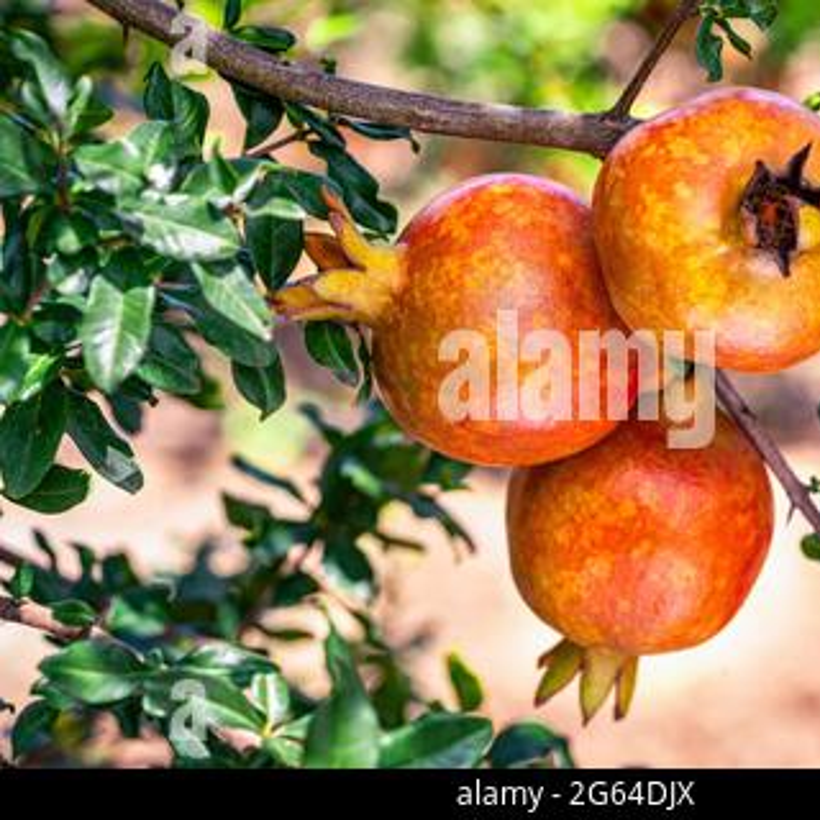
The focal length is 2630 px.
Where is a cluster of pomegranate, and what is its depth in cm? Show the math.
Position in the image: (618, 265)
Edge pixels: (541, 700), (705, 96)
Apparent span = √((705 - 541)² + (700 - 96)²) = 626 px
Actual span ≈ 18.9 cm
Distance = focal length · actual span / apparent span = 2630 · 18.9 / 626 = 79.4 cm
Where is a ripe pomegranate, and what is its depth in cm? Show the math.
Position in the image: (472, 295)
Edge pixels: (311, 234), (626, 406)
Apparent span = √((626 - 311)² + (406 - 234)²) = 359 px
Actual span ≈ 10.9 cm
Distance = focal length · actual span / apparent span = 2630 · 10.9 / 359 = 79.9 cm
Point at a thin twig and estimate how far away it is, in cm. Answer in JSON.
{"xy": [800, 495], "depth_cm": 86.9}
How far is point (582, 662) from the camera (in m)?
0.912
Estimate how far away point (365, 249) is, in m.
0.804
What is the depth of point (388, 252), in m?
0.806
